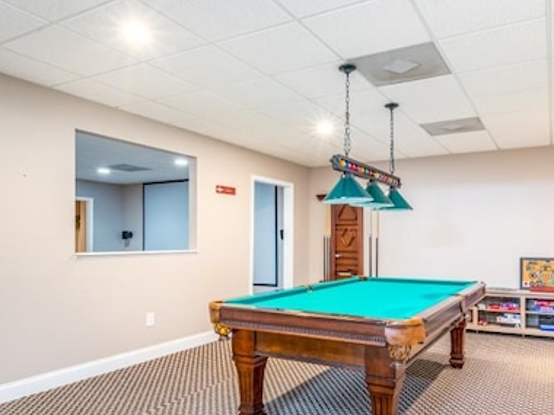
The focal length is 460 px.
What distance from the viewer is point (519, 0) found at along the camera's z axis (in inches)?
91.0

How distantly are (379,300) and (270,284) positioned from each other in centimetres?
597

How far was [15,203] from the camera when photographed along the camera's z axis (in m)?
3.62

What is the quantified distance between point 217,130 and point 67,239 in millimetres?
1901

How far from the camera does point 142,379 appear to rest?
3900 millimetres

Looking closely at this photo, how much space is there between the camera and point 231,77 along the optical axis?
353 centimetres

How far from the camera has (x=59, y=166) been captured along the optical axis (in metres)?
3.95

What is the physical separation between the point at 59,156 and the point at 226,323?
7.07ft

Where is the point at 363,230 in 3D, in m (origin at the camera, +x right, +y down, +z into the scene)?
(1.32, 0.36, 6.84)

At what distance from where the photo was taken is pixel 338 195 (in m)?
3.38

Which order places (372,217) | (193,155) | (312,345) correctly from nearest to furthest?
(312,345) → (193,155) → (372,217)

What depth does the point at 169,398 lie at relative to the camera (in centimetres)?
339

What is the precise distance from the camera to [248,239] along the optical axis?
5.89 m

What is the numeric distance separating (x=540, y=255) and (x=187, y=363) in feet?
14.5

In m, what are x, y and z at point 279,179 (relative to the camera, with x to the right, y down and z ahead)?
(0.05, -0.38, 6.64)

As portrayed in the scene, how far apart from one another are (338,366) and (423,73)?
6.99 ft

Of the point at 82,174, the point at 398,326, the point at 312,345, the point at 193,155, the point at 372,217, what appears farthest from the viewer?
the point at 82,174

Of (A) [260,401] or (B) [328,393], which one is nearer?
(A) [260,401]

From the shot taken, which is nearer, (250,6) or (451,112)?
(250,6)

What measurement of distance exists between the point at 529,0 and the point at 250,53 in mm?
1621

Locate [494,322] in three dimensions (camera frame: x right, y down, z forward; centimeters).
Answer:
(272, 143, 544)

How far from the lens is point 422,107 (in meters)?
4.10
